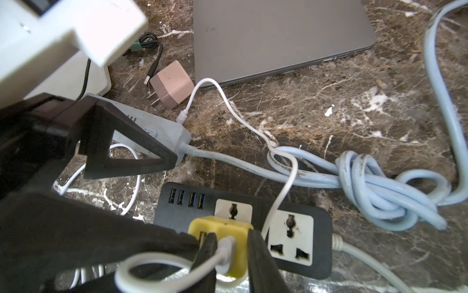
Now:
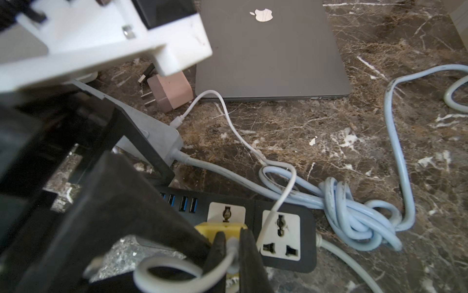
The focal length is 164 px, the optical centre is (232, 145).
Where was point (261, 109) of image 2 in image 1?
[266, 85]
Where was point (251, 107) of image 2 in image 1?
[255, 86]
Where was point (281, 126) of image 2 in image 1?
[290, 100]
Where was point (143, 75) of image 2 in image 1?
[148, 76]
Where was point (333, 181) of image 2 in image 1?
[350, 155]
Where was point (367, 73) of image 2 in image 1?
[401, 11]
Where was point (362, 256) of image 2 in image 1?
[398, 236]
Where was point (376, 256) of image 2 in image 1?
[416, 235]
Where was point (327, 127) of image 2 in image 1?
[346, 91]
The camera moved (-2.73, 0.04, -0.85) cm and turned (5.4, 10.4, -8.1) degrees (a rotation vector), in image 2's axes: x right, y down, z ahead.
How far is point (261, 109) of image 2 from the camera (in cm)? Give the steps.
In image 1: (266, 85)
Lens distortion: small
Corrected for the turn = (266, 85) rotated by (-5.4, -10.4, 8.1) degrees = (242, 106)
Disparity in x = 242 - 261 = -19 px
Pixels from centre = 242 - 232 = 10 px
Depth = (focal length * move right - pixels from centre * move ahead) / disparity = (164 * (-2.73) - 10 * (-0.85)) / (-19) = (-447.72 - (-8.5)) / (-19) = -439.22 / (-19) = 23.1 cm
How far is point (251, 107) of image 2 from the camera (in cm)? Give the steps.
In image 1: (255, 86)
Lens distortion: small
Corrected for the turn = (255, 86) rotated by (-5.4, -10.4, 8.1) degrees = (232, 105)
Disparity in x = 232 - 251 = -19 px
Pixels from centre = 232 - 232 = 0 px
Depth = (focal length * move right - pixels from centre * move ahead) / disparity = (164 * (-2.73) - 0 * (-0.85)) / (-19) = (-447.72 - 0) / (-19) = -447.72 / (-19) = 23.6 cm
